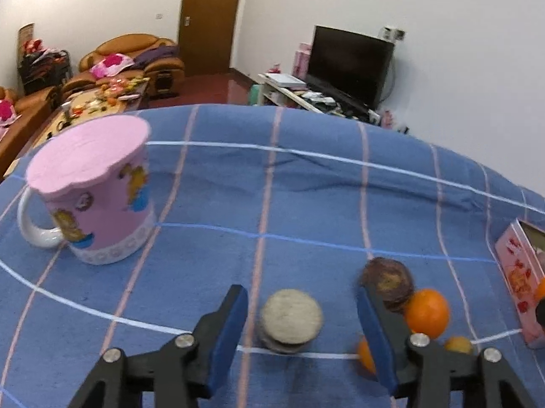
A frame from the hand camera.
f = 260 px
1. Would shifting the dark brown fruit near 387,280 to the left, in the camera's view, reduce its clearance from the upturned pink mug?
yes
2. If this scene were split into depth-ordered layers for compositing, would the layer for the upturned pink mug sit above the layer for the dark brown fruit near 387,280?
yes
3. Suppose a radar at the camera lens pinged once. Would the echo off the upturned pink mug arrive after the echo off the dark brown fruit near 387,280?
no
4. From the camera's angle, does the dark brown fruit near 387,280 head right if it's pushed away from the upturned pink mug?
yes
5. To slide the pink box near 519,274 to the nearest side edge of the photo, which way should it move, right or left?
right
